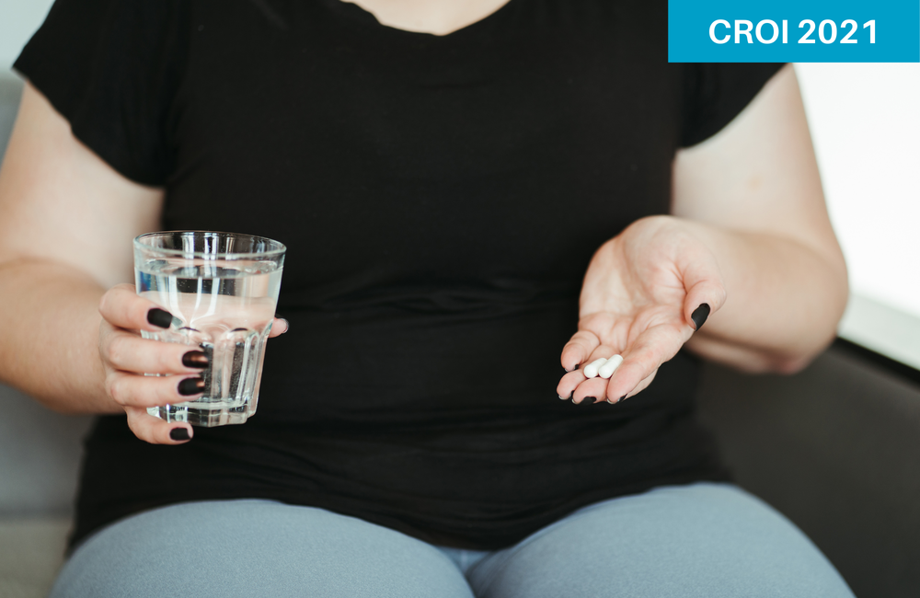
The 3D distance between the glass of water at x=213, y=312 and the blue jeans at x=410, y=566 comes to 19.1 cm.
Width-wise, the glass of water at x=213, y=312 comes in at 7.3 cm.
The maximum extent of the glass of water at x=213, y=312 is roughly 10.2 cm.
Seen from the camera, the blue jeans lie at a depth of 55.2 cm.
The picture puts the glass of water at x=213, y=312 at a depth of 48.9 cm.
